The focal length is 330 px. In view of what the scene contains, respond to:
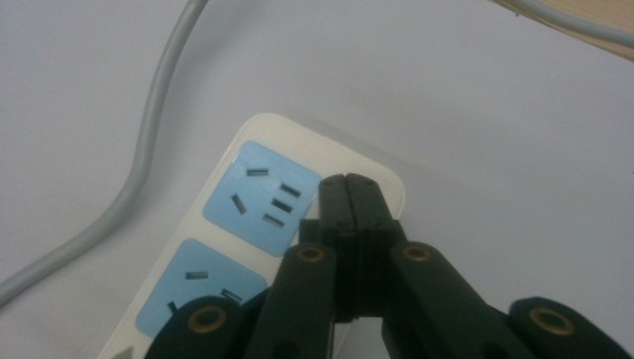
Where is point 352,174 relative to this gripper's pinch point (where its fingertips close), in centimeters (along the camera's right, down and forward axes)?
(0.5, -0.8, 1.6)

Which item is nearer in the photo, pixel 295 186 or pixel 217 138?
pixel 295 186

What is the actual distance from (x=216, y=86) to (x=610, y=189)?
0.205 meters

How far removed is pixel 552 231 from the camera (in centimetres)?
15.5

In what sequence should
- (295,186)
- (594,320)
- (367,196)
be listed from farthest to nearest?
(594,320)
(295,186)
(367,196)

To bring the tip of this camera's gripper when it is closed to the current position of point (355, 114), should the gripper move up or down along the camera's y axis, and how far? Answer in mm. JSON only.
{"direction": "up", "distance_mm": 39}

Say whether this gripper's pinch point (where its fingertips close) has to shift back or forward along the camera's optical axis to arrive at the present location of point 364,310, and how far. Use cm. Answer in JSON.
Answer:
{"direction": "back", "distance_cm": 3.2}

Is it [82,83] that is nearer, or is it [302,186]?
[302,186]

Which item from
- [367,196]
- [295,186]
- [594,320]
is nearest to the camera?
[367,196]

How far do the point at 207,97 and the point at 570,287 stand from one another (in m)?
0.195

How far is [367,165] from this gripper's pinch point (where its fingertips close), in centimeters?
2.4

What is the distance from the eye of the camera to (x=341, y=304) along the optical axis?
0.265ft

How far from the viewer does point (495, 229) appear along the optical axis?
154mm

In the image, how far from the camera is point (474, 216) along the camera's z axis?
6.09 inches

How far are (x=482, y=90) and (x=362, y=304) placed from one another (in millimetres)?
142

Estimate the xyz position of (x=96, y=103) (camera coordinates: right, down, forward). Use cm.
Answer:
(-11.0, -3.7, 16.1)

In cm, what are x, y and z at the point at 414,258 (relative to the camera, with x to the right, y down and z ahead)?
(2.1, 1.7, 7.1)

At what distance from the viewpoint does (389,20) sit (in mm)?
180

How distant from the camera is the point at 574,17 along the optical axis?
195 millimetres

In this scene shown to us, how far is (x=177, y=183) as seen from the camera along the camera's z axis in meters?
0.153

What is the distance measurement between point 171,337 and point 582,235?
0.183 m

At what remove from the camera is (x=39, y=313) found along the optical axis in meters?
0.137

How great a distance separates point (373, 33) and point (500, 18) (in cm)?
7.5

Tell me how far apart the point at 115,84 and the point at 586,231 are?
0.243 meters

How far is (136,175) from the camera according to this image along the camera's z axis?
0.143 metres

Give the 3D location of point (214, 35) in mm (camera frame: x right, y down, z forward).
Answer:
(-54, -77, 173)
